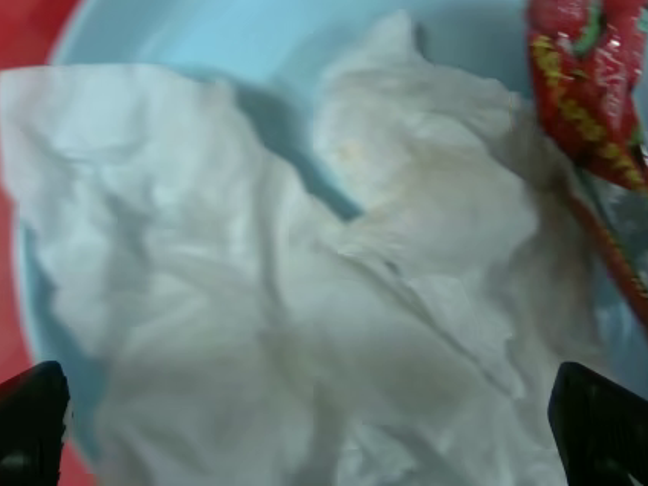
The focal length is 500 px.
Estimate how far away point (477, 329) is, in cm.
13.0
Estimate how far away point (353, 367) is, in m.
0.13
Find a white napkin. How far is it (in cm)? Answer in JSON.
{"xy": [329, 350], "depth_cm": 12.9}
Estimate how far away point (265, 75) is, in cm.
12.4
